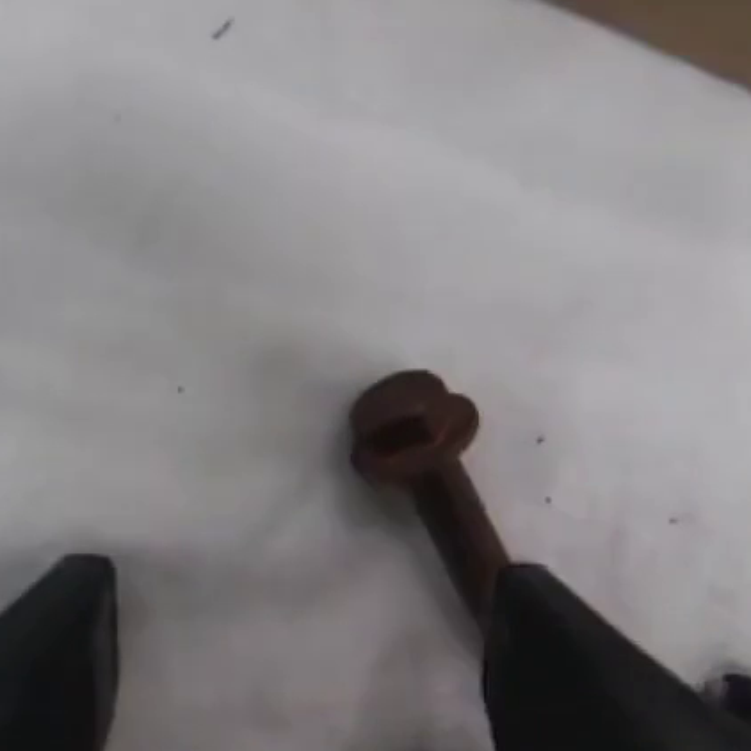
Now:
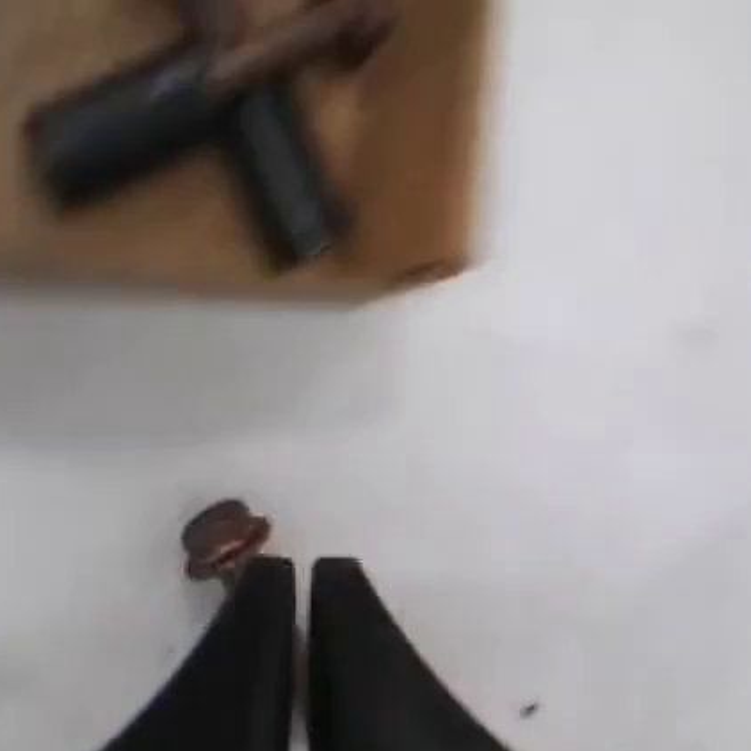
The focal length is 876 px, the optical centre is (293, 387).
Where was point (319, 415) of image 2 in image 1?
[745, 222]
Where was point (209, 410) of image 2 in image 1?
[640, 173]
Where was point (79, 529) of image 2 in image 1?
[470, 273]
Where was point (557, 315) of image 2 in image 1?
out of view
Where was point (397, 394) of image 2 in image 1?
out of view
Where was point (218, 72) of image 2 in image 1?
out of view
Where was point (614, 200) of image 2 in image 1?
out of view
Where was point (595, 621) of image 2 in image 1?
out of view
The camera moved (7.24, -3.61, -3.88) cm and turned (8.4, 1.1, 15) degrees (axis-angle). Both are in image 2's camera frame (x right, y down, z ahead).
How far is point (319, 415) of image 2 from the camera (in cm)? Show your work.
In image 1: (745, 222)
Lens distortion: small
With the camera's turn undone = (745, 222) rotated by (-8.4, -1.1, -15) degrees = (673, 247)
Shift in x = 673 - 319 = 354 px
Pixels from centre = 673 - 293 = 380 px
Depth = (focal length * move right - pixels from centre * move ahead) / shift = (876 * 7.24 - 380 * (-3.88)) / 354 = (6342.24 - (-1474.4)) / 354 = 7816.64 / 354 = 22.1 cm
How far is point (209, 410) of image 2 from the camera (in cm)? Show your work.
In image 1: (640, 173)
Lens distortion: small
With the camera's turn undone = (640, 173) rotated by (-8.4, -1.1, -15) degrees = (562, 228)
Shift in x = 562 - 209 = 353 px
Pixels from centre = 562 - 293 = 269 px
Depth = (focal length * move right - pixels from centre * move ahead) / shift = (876 * 7.24 - 269 * (-3.88)) / 353 = (6342.24 - (-1043.72)) / 353 = 7385.96 / 353 = 20.9 cm
